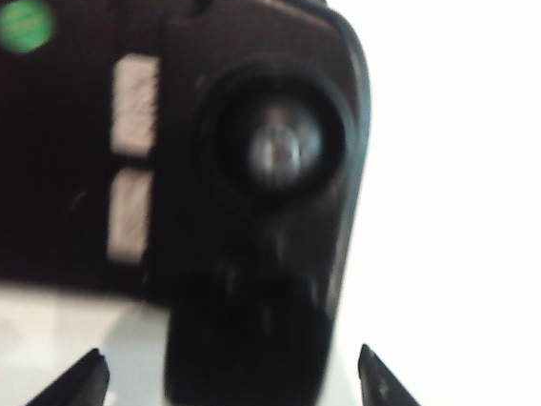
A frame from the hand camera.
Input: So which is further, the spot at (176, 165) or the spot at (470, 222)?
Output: the spot at (470, 222)
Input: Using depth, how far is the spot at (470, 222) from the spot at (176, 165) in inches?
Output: roughly 3.7 inches
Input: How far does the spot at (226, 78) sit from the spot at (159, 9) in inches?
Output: roughly 0.8 inches
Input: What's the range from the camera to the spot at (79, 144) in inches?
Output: roughly 3.8 inches
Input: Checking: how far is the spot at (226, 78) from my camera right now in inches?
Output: roughly 3.3 inches
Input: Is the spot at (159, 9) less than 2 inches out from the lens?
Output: no
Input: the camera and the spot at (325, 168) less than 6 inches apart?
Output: yes
